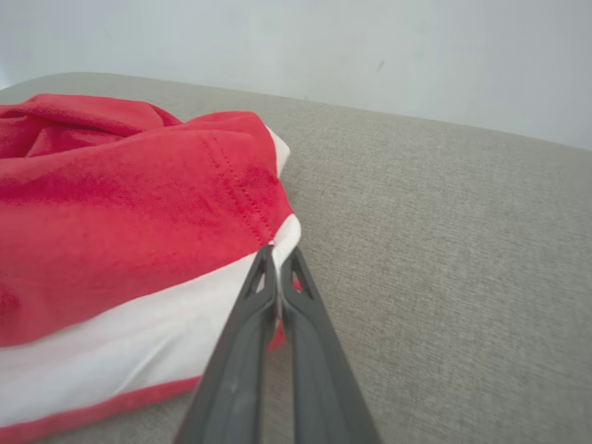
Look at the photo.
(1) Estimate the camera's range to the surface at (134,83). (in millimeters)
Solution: Depth: 424 millimeters.
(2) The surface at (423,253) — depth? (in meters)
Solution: About 0.167 meters.
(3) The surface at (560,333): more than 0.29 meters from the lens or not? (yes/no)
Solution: No.
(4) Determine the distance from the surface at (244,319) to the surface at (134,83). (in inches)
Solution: About 18.2 inches apart.
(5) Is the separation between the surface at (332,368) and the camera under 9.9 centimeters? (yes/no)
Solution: Yes.
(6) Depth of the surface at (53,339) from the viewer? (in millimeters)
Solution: Depth: 123 millimeters.
